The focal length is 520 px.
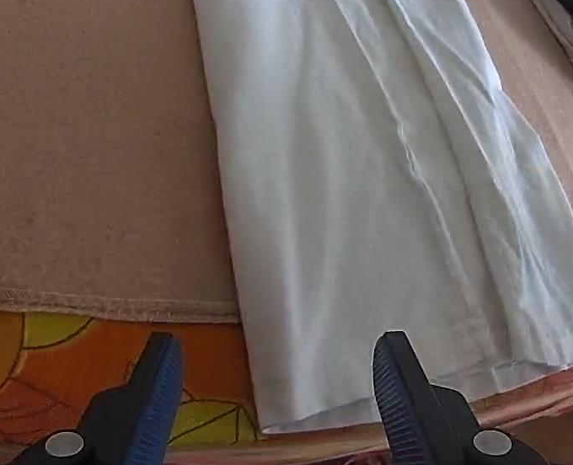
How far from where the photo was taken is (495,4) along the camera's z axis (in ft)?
1.483

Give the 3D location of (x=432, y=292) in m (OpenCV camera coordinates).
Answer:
(0.058, 0.024, 0.201)

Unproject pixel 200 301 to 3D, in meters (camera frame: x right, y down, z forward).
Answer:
(-0.027, 0.021, 0.159)

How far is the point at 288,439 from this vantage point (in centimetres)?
15.5

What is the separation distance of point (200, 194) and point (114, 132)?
37 millimetres

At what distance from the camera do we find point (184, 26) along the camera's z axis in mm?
214

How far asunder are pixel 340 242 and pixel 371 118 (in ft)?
0.243

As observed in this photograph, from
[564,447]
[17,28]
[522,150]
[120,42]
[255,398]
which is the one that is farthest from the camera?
[564,447]

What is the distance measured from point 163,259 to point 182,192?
0.027 metres

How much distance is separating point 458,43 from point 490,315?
0.674 ft

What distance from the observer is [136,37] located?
19.8 centimetres

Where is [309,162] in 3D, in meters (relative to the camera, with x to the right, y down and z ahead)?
(0.009, -0.028, 0.203)

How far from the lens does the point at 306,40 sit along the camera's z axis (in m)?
0.242

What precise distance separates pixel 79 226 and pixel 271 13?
15.1cm

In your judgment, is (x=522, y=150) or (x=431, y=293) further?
(x=522, y=150)

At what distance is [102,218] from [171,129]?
0.155ft

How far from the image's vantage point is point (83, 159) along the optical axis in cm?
16.1

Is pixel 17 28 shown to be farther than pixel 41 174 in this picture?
Yes

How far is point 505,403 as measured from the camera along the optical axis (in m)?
0.209

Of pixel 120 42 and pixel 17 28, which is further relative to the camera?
pixel 120 42

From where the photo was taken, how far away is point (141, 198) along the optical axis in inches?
6.48

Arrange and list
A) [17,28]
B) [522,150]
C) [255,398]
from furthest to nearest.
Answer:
[522,150]
[17,28]
[255,398]

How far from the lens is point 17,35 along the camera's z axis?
0.170 metres
